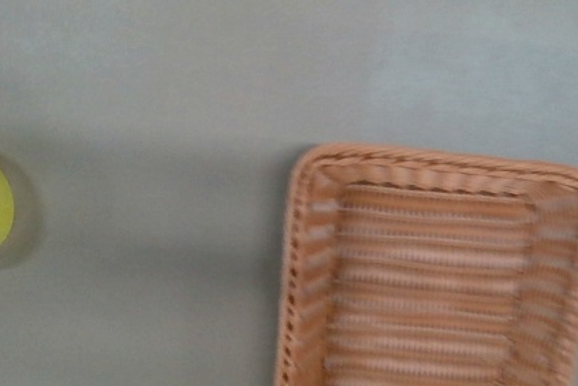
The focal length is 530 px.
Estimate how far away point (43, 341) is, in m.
0.491
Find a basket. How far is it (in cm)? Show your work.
Pixel: (439, 270)
Opposite edges: (280, 333), (575, 356)
Size in the image = sqrt((575 - 280)^2 + (356 - 333)^2) = 296 px
Real size: about 24.2 cm
Depth = focal length * real size / size in the image = 530 * 24.2 / 296 = 43.3 cm
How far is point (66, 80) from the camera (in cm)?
44.0
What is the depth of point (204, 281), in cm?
47.9
